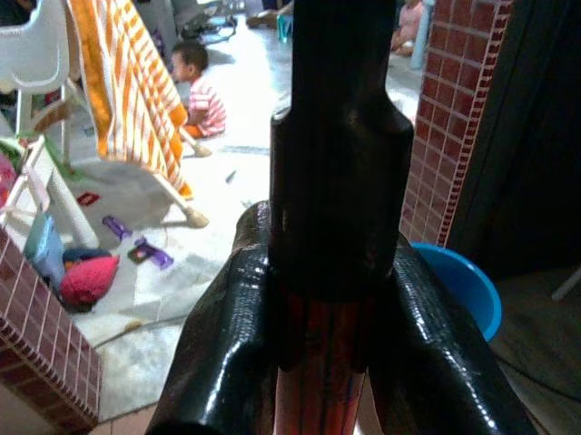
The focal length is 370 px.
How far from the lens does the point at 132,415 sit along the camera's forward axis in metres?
0.80

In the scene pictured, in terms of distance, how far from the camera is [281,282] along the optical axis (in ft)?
0.21

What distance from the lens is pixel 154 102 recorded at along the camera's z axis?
1.21 m

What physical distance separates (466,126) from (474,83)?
81 millimetres

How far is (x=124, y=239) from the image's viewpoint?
1235mm

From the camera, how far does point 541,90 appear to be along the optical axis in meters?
0.69

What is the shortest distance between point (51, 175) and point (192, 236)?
44.4 centimetres

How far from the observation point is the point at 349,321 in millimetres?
67

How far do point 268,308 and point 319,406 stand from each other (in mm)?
36

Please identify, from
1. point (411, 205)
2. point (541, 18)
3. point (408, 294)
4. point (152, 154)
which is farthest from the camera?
point (152, 154)

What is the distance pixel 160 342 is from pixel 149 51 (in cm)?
91.8

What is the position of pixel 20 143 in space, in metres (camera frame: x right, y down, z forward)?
(-0.715, -0.184, 0.945)

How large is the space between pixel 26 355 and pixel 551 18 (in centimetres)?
105.4

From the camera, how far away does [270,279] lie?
0.07 metres

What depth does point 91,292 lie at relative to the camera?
1.00 meters

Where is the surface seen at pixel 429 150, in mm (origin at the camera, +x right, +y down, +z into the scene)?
(304, -142, 819)

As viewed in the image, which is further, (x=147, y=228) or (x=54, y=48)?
(x=147, y=228)

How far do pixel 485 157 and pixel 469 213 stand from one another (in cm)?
14.3

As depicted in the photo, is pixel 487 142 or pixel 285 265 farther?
pixel 487 142

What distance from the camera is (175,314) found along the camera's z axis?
0.99 meters

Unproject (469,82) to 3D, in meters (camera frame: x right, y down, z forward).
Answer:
(0.321, -0.240, 0.665)

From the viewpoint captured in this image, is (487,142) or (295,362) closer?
(295,362)

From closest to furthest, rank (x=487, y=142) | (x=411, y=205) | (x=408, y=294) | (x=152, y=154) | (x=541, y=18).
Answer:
1. (x=408, y=294)
2. (x=541, y=18)
3. (x=487, y=142)
4. (x=411, y=205)
5. (x=152, y=154)
